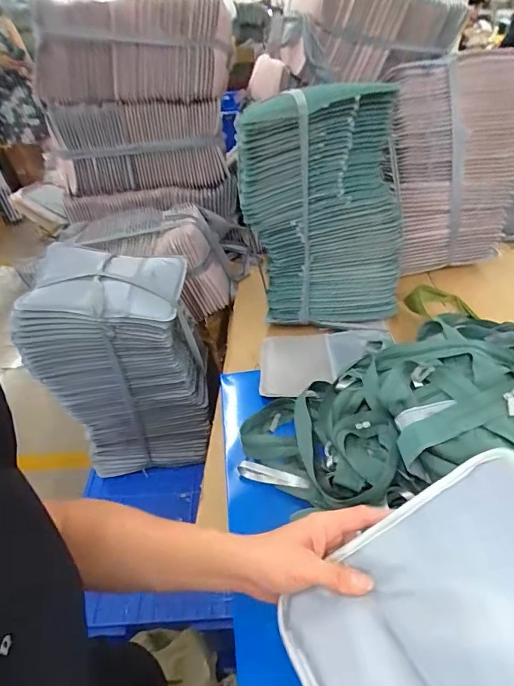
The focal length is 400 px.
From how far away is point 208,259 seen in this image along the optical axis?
3.205ft

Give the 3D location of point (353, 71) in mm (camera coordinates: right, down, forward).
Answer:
(246, -694, 1019)

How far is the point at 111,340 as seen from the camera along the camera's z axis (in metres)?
0.744

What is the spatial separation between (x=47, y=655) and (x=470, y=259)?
1.143m

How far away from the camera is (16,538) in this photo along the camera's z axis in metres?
0.295

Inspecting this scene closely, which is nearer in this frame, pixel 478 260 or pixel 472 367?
pixel 472 367

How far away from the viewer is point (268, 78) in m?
1.090

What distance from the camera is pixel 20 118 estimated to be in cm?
228.5

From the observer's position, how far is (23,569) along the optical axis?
0.298 m

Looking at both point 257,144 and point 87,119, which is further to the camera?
point 87,119

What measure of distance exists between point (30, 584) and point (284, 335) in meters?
0.708

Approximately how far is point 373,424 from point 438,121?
718 mm

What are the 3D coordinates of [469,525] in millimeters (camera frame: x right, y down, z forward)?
(200, 171, 375)

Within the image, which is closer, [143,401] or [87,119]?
[143,401]

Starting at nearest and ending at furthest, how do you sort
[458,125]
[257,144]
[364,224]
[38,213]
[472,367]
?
[472,367] → [257,144] → [364,224] → [458,125] → [38,213]

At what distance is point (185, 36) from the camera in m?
0.938

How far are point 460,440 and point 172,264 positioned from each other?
61.3 cm

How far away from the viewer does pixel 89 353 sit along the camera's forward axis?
763 millimetres

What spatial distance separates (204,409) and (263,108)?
0.619 m

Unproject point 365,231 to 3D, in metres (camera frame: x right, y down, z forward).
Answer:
(0.227, -0.233, 0.833)

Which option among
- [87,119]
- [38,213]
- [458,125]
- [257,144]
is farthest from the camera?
[38,213]

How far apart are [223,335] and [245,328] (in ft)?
0.315

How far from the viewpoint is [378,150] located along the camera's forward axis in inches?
30.25
